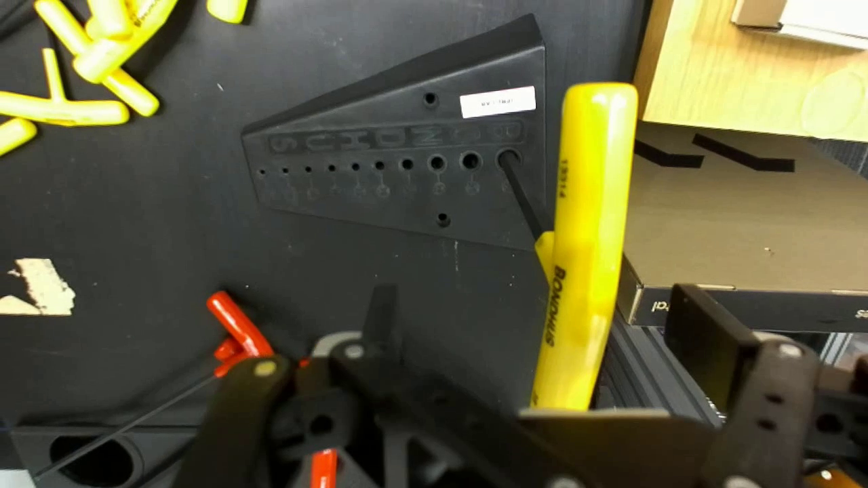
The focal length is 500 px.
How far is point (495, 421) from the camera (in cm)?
8.6
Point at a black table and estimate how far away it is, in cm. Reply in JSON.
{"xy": [169, 203], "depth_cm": 35.6}
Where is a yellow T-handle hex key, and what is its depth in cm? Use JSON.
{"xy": [590, 224], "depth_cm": 13.7}
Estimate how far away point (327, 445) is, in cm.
11.7
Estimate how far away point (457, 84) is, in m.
0.287
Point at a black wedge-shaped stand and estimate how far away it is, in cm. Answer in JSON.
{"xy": [380, 156], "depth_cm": 31.3}
